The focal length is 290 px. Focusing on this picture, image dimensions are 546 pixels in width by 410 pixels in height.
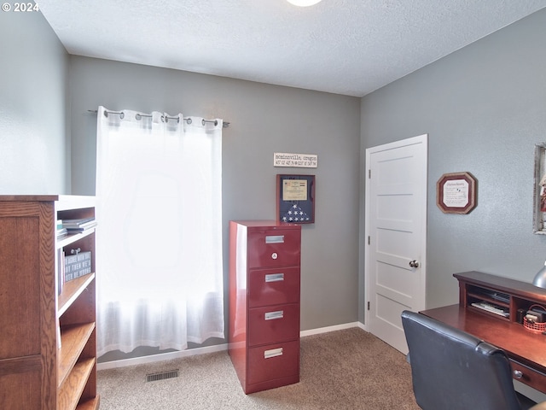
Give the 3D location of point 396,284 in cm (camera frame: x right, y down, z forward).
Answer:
(123, 80, 288)

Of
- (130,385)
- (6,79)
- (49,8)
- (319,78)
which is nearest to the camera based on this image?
(6,79)

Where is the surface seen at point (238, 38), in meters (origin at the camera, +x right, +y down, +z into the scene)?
(-0.25, -1.22, 2.12)

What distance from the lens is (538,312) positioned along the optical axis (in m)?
1.63

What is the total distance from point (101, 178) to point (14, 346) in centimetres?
157

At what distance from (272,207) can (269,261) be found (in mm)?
835

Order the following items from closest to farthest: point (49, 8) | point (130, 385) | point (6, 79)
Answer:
point (6, 79), point (49, 8), point (130, 385)

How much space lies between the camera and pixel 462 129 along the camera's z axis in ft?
7.34

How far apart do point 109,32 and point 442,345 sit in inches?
109

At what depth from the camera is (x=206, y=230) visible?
2.64 metres

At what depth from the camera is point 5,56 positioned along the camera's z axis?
1425 millimetres

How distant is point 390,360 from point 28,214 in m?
2.90

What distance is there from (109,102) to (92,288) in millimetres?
1563

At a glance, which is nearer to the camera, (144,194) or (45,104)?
(45,104)

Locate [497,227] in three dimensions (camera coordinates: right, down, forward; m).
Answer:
(1.57, 0.16, 2.01)

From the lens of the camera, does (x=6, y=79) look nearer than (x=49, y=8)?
Yes

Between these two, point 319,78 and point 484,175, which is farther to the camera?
point 319,78

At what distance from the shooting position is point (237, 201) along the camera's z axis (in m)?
2.85

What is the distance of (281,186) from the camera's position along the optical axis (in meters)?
2.97

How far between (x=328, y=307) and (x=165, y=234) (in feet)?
6.40

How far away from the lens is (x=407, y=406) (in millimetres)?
2057

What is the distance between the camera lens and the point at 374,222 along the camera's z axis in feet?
10.4

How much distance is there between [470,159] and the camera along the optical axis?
2184mm
